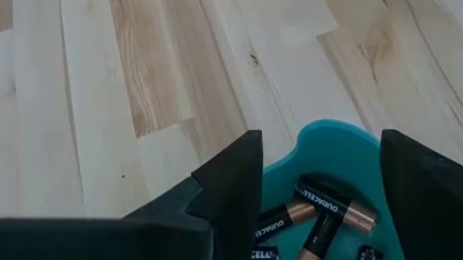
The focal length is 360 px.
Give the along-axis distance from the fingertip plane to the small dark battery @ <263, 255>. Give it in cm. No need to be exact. It's 7 centimetres.
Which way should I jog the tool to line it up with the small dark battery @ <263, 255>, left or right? Left, that's it.
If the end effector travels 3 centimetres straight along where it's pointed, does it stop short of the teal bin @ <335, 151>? yes
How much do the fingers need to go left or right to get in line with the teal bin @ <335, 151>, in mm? Estimate: 16 millimetres right.
